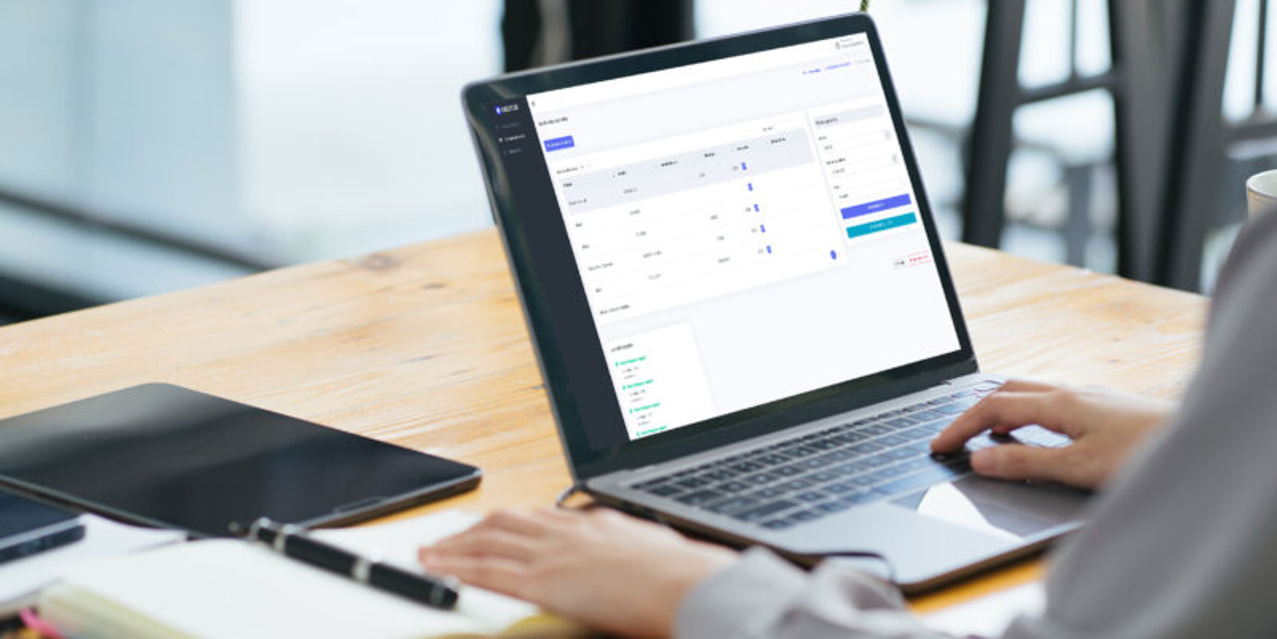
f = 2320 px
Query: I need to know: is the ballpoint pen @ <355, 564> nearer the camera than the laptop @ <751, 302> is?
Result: Yep.
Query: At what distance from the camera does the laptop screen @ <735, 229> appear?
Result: About 1.30 metres.
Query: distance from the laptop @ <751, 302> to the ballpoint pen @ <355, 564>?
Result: About 0.31 metres.
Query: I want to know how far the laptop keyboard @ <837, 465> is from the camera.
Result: About 1.22 metres.
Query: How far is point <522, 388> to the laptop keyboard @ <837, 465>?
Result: About 0.29 metres.
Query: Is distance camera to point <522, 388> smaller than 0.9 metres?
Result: Nope.
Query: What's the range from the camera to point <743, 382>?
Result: About 1.27 metres.
